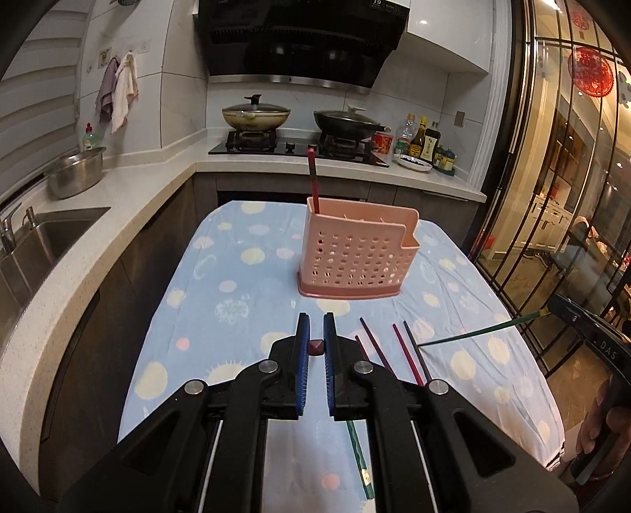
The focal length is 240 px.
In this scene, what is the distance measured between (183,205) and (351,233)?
656mm

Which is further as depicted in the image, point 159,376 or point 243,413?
point 159,376

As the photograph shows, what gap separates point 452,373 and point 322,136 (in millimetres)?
1149

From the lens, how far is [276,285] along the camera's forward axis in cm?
40.0

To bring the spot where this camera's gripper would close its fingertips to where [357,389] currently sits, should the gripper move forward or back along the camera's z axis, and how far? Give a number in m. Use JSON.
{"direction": "back", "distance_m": 0.063}

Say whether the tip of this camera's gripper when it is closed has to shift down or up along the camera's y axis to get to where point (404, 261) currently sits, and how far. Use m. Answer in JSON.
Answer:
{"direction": "up", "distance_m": 0.026}

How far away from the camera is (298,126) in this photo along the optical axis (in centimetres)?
125.4

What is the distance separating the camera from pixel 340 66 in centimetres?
96.9

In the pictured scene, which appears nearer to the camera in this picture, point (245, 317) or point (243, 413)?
point (243, 413)

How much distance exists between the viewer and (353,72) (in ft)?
3.276

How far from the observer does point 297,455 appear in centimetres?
19.2

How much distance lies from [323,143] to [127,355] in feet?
3.696

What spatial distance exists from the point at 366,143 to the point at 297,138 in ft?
1.375

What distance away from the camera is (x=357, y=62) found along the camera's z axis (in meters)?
0.939

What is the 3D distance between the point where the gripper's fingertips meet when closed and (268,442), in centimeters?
18.6

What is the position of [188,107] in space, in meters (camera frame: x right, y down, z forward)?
(-0.592, -0.689, 0.858)

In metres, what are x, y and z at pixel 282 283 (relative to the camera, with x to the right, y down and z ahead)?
(-0.056, 0.045, 0.406)

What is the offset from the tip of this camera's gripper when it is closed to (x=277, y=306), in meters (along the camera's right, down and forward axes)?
(-0.059, 0.042, 0.233)

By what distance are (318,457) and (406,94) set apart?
165.3cm

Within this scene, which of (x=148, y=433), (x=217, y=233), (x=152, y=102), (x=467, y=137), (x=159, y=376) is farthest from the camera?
(x=467, y=137)

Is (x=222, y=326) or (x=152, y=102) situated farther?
(x=152, y=102)

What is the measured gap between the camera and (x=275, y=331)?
0.324 m

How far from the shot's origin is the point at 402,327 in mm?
361

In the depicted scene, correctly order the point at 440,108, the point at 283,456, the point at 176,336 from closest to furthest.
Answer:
the point at 283,456, the point at 176,336, the point at 440,108

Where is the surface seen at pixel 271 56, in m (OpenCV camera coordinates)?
(-0.225, -0.998, 0.895)

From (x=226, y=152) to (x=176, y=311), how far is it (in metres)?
0.740

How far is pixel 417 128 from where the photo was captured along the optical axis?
3.948 ft
